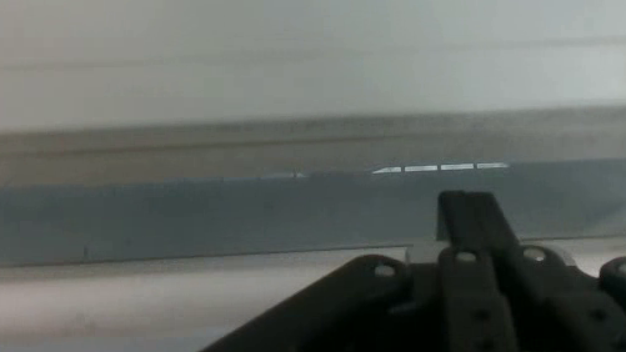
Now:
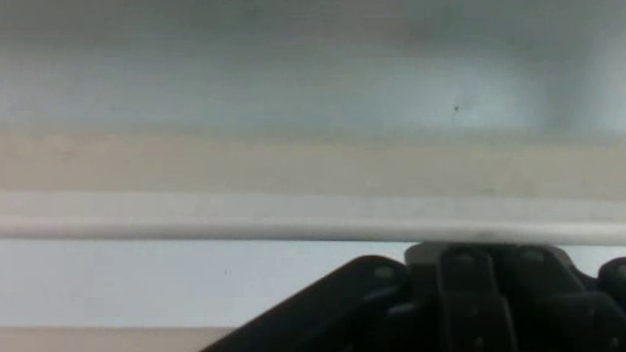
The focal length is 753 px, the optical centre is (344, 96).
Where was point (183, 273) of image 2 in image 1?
out of view
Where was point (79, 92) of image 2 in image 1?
out of view
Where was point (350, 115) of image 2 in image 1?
out of view
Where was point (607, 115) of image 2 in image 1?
out of view
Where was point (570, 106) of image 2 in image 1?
out of view
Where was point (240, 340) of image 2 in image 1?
on the gripper
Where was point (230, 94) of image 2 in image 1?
out of view
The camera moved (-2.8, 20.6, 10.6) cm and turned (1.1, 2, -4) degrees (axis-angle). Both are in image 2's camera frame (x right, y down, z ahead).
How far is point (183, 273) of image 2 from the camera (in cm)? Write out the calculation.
Same point in image 1: out of view, so can't triangulate
Depth ≈ 32.7 cm
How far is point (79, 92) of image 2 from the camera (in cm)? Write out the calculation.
Same point in image 1: out of view, so can't triangulate
Depth ≈ 36.0 cm
